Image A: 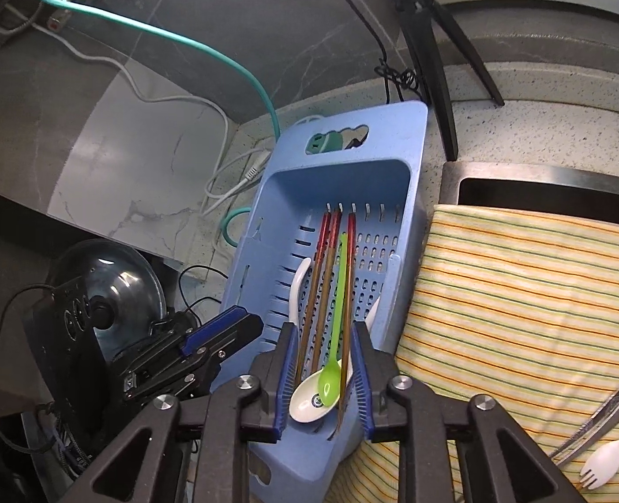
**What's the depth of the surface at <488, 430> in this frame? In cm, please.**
5 centimeters

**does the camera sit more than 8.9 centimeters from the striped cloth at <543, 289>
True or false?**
True

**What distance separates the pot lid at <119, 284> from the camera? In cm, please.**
49 centimeters

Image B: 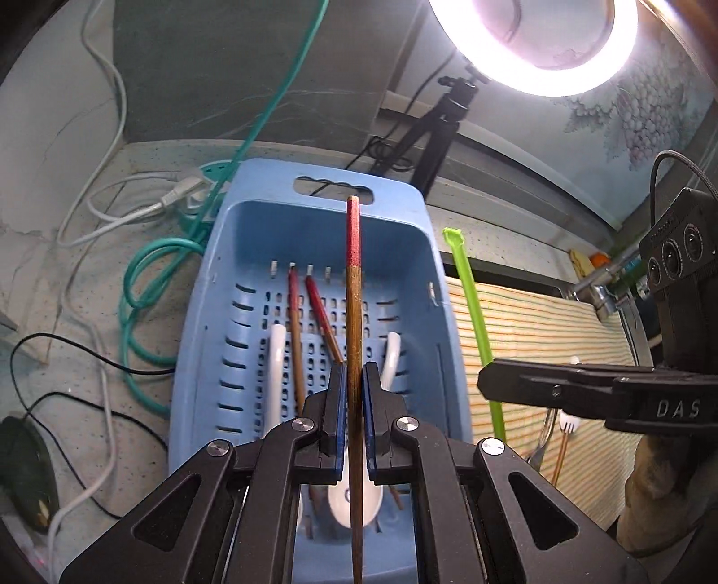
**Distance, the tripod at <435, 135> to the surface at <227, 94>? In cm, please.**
25 centimeters

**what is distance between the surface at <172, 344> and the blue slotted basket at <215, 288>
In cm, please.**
9 centimeters

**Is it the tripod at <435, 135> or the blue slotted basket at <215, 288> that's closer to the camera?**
The blue slotted basket

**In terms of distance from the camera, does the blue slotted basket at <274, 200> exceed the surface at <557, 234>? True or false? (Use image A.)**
True

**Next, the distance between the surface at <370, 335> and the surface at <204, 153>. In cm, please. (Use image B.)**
31 centimeters

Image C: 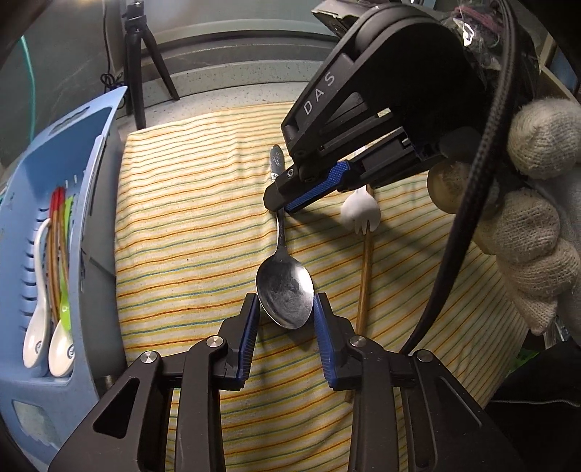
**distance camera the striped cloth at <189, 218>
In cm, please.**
15 centimeters

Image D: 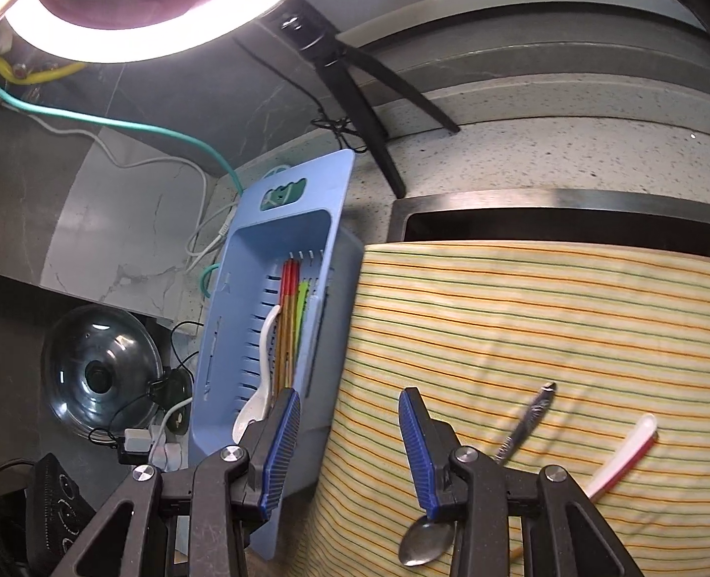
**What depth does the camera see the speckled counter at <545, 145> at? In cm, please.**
23 centimeters

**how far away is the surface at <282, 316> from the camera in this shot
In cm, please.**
35 centimeters

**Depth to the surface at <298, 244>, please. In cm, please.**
34 centimeters

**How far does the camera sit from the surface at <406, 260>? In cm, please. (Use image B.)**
26 centimeters

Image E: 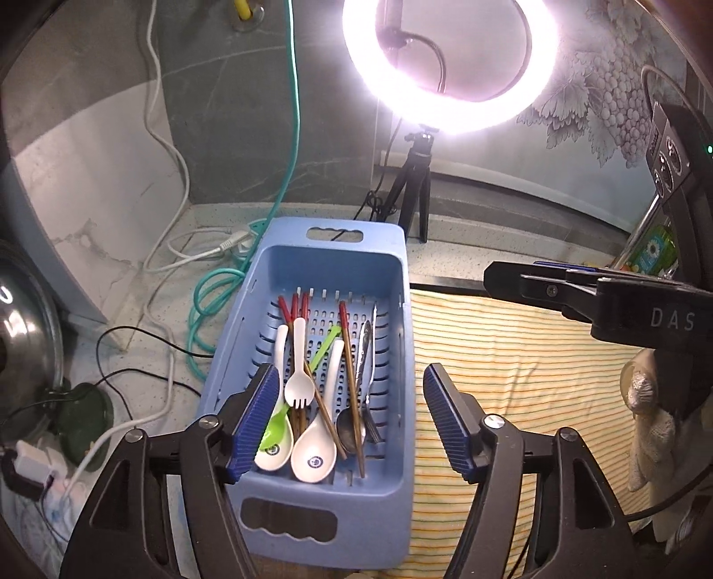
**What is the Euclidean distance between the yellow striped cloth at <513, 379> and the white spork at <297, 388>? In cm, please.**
25 centimeters

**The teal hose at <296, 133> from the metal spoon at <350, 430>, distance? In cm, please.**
33 centimeters

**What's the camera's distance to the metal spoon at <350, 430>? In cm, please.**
25 centimeters

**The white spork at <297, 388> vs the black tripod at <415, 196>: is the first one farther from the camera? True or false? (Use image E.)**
False

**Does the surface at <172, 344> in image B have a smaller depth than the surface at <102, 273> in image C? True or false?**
False

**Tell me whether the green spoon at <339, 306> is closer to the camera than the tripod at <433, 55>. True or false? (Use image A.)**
False

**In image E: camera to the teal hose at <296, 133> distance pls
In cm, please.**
27 centimeters

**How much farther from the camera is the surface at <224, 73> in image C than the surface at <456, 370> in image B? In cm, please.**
13 centimeters

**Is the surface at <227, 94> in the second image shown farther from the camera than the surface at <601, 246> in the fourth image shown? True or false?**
True

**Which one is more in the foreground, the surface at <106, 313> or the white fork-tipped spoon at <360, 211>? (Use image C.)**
The surface at <106, 313>

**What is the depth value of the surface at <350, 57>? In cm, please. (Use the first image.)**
27 centimeters

